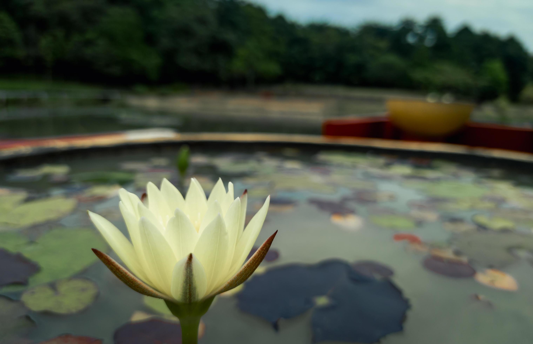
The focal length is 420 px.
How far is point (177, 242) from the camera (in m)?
0.205
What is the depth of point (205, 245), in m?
0.200
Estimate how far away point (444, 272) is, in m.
0.386
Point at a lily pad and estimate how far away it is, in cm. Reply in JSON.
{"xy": [336, 314], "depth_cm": 31.4}
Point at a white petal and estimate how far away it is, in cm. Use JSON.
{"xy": [214, 251], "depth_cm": 20.2}
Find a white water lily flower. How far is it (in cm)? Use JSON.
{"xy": [184, 242], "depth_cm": 20.5}
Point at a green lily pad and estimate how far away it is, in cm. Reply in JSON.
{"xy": [62, 296], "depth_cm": 31.8}
